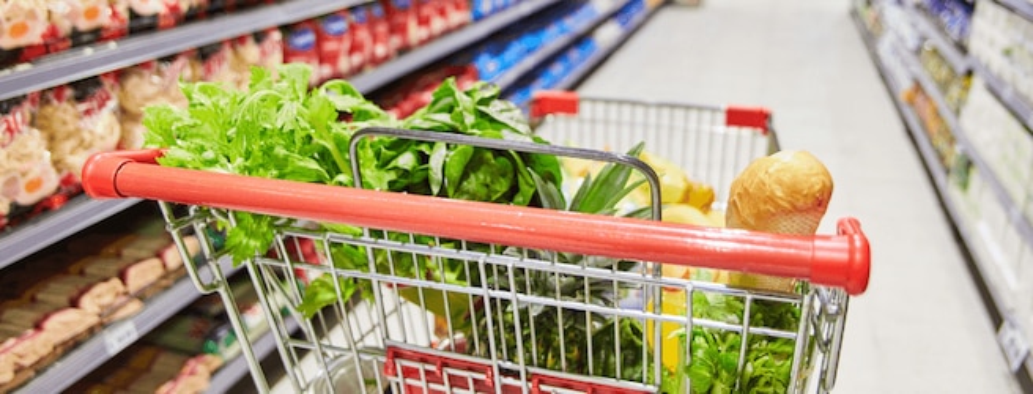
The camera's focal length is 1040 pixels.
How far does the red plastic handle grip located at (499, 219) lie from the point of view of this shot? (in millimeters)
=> It's roughly 691 mm from the lens.
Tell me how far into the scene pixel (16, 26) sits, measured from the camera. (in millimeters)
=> About 1004 mm.
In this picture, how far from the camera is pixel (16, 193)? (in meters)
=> The depth is 1.034 m.
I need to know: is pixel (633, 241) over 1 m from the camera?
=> Nope.
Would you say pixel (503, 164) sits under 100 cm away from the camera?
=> Yep.
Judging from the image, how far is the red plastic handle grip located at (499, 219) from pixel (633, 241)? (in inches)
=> It's about 3.6 in.
